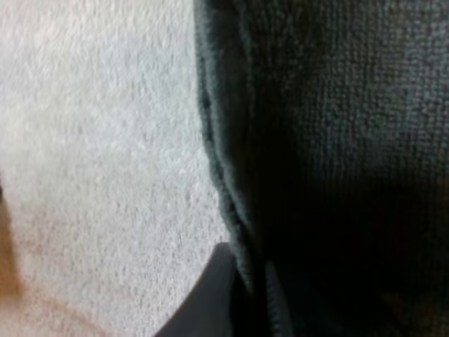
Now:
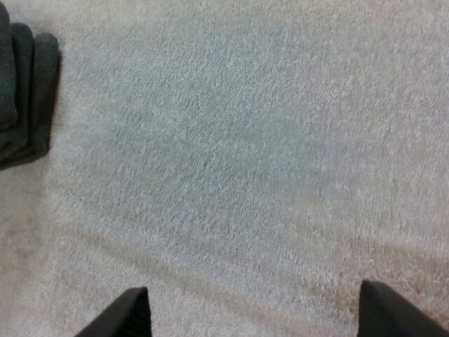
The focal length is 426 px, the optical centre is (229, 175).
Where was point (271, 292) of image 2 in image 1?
out of view
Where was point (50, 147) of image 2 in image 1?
[3, 189]
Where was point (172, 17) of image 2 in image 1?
out of view
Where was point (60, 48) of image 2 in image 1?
out of view
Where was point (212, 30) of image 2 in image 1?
out of view
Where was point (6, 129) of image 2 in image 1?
out of view
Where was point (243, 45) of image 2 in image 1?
out of view
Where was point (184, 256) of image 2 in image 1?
out of view
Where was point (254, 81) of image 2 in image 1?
hidden
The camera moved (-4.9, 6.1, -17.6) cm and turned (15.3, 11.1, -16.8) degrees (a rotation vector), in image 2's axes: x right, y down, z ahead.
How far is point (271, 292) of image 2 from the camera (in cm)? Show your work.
Match in image 1: out of view, so can't triangulate
Depth ≈ 31.6 cm
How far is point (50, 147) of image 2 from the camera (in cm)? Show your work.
Match in image 1: (3, 189)
Lens distortion: small
Without the rotation = (3, 189) rotated by (-15.3, -11.1, 16.8) degrees = (-135, 223)
Parallax in x = -135 - 50 = -185 px
Pixels from centre = -135 - 229 = -364 px
Depth = (focal length · move right - pixels from centre · move ahead) / parallax = (426 · (-4.9) - (-364) · (-17.6)) / (-185) = (-2087.4 - 6406.4) / (-185) = -8493.8 / (-185) = 45.9 cm
